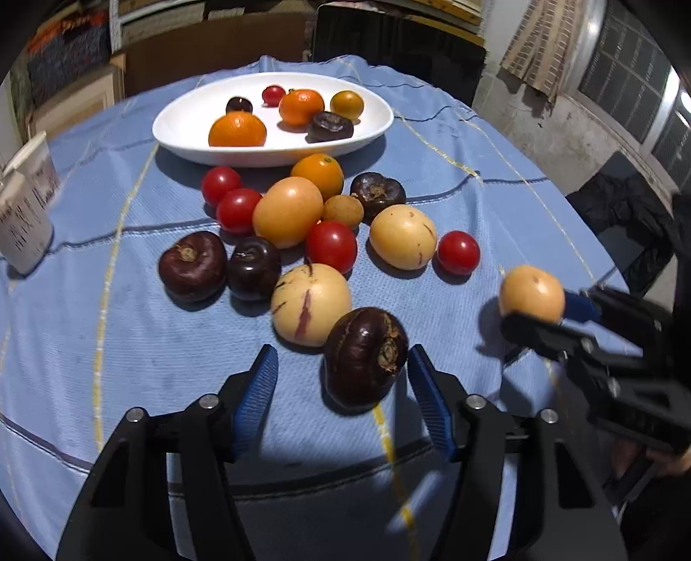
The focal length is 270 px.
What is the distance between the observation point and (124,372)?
105mm

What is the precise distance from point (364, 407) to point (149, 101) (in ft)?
1.859

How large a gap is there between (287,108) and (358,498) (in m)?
0.301

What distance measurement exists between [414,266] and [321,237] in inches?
2.29

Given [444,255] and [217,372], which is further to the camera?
[444,255]

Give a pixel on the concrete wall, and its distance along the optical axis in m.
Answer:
[544, 125], 0.912 m

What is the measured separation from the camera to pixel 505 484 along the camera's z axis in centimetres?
9.9

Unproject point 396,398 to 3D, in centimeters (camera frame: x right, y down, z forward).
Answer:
(2.8, 5.8, 12.5)

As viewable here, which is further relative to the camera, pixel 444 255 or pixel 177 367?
pixel 444 255

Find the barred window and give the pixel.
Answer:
[626,73]

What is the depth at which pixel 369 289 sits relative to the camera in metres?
0.157

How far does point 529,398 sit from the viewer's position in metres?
0.130

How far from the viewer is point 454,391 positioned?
3.24 inches

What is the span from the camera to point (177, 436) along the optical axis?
6.1 cm

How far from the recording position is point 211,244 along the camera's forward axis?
0.424ft

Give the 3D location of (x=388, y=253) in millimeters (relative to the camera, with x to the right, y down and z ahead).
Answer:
(28, -18, 154)

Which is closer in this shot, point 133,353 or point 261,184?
point 133,353

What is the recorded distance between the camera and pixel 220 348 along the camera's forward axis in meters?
0.124

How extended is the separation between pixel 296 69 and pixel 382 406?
0.573 meters
